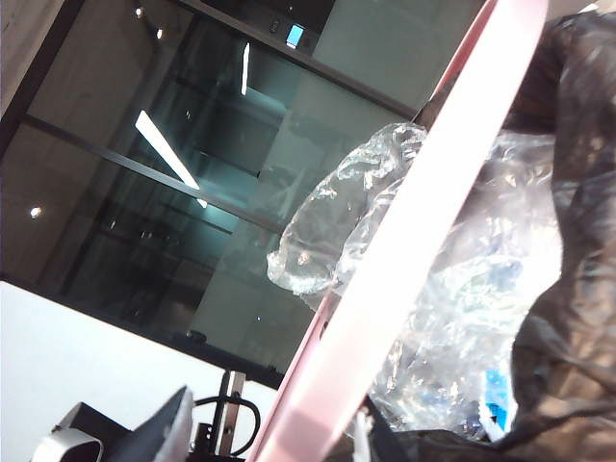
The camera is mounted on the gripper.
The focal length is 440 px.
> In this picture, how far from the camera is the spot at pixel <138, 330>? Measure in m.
Around 0.98 meters.
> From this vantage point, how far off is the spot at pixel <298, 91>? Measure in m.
The spot at pixel <298, 91> sits about 2.91 meters away.
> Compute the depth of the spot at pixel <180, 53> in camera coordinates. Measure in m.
Close to 3.23 meters.
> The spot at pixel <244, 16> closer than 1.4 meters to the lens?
No.
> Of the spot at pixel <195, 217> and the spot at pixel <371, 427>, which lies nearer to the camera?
Closer: the spot at pixel <371, 427>
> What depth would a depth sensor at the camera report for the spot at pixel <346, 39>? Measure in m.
The camera is 2.89 meters from the spot at pixel <346, 39>.
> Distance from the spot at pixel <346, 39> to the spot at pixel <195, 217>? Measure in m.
It comes to 1.60 meters.
